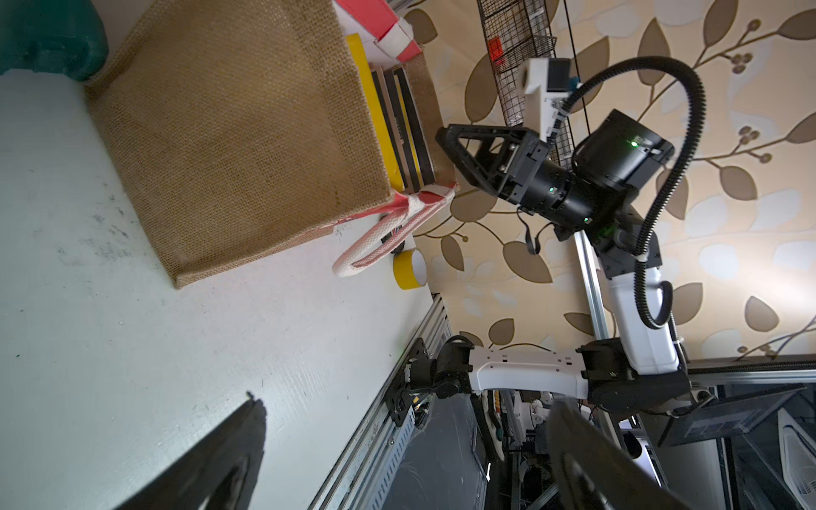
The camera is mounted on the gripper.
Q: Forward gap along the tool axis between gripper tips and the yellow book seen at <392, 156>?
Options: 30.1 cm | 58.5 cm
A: 30.1 cm
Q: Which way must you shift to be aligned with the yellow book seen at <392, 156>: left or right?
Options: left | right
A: left
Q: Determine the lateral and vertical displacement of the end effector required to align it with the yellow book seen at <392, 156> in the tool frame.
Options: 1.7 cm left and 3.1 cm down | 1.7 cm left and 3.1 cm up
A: 1.7 cm left and 3.1 cm up
